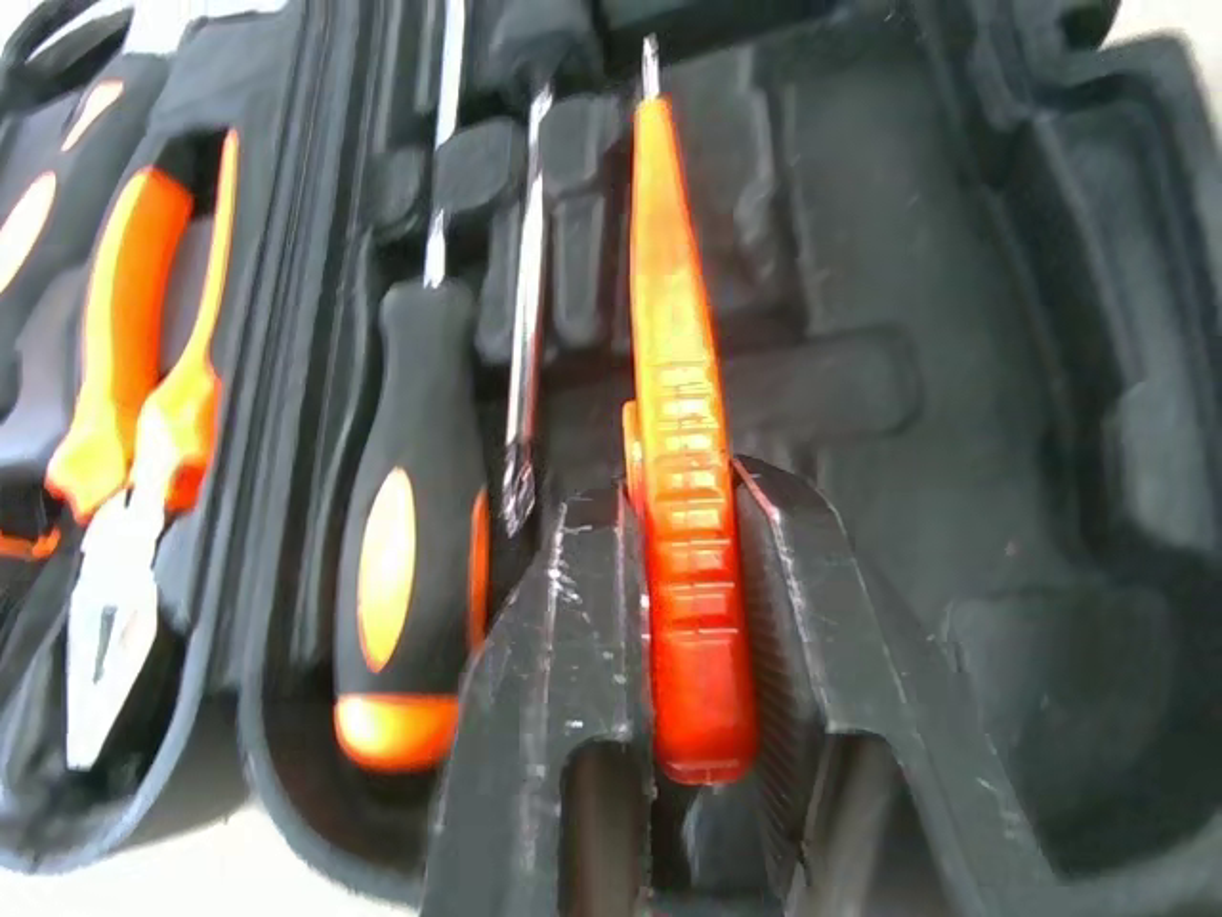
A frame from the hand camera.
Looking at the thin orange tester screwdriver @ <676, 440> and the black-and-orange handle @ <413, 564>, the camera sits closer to the thin orange tester screwdriver.
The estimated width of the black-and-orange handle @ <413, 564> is 0.9 inches.
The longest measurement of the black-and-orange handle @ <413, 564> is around 3.2 inches.
